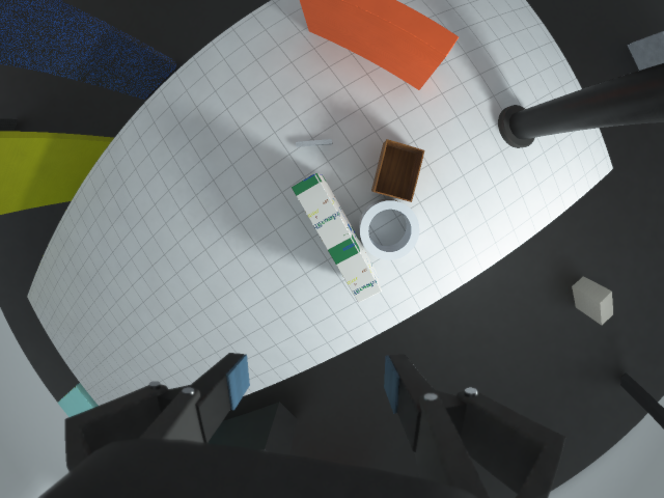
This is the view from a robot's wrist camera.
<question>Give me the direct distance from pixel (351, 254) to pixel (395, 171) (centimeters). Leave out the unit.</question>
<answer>18.8</answer>
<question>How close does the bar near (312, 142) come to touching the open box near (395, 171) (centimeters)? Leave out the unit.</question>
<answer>9.1</answer>
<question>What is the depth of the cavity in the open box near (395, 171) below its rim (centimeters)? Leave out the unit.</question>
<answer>5.2</answer>
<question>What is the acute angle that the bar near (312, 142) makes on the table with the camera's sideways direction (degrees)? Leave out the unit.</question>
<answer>3</answer>
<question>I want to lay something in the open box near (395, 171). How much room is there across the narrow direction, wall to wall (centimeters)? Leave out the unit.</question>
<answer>6.3</answer>
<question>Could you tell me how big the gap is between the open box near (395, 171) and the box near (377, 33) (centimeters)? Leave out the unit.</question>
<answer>12.4</answer>
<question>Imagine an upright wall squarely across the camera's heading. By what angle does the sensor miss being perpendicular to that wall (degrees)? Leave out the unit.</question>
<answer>14</answer>
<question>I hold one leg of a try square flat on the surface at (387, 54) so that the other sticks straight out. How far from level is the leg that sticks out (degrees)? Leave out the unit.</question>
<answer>0</answer>
